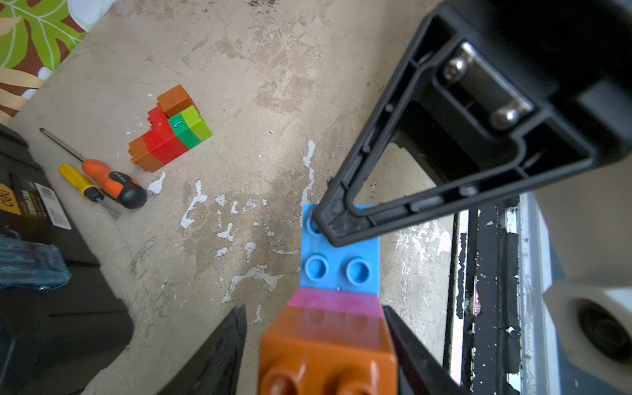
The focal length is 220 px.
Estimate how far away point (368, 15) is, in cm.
39.1
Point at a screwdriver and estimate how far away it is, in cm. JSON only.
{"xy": [69, 171], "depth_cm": 30.4}
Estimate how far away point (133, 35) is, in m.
0.431
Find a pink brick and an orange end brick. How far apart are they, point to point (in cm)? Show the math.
Pink brick: at (367, 305), depth: about 7.8 cm
Orange end brick: at (174, 100), depth: about 31.3 cm
Difference across the image: about 26.8 cm
Depth difference = 31.3 - 7.8 = 23.5 cm
Straight-line distance = sqrt(difference across the image^2 + depth difference^2) = sqrt(26.8^2 + 23.5^2) = 35.6 cm
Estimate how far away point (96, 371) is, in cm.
21.8
